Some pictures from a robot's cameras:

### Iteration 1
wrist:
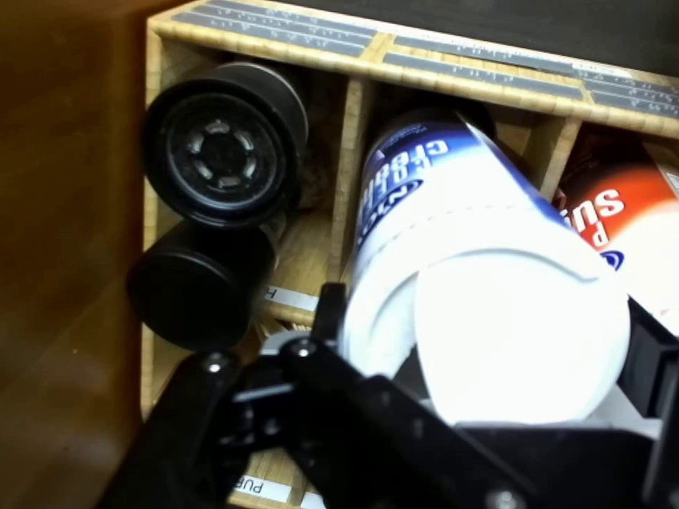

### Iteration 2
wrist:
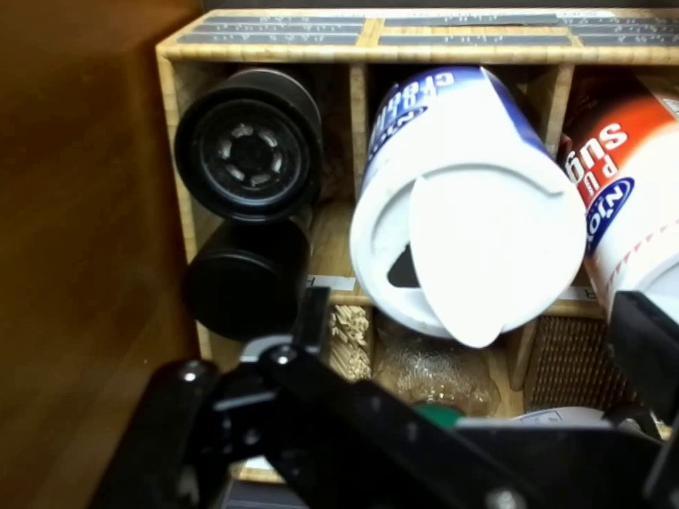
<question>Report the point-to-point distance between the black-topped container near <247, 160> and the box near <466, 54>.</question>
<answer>approx. 11 cm</answer>
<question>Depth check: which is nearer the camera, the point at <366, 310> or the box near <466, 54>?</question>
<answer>the box near <466, 54></answer>
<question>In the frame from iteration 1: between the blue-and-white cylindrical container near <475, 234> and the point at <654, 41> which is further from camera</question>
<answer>the point at <654, 41></answer>
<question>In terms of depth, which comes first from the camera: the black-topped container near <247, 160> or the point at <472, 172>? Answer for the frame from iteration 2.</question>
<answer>the point at <472, 172></answer>
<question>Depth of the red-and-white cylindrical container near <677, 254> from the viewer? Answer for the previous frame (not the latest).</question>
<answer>approx. 17 cm</answer>
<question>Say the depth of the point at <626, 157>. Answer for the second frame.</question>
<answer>approx. 21 cm</answer>
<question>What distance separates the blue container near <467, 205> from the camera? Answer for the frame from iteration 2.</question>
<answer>approx. 17 cm</answer>
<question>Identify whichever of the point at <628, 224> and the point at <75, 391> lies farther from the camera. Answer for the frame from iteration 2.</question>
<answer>the point at <75, 391></answer>
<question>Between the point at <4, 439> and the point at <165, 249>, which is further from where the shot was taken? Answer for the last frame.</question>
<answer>the point at <165, 249></answer>
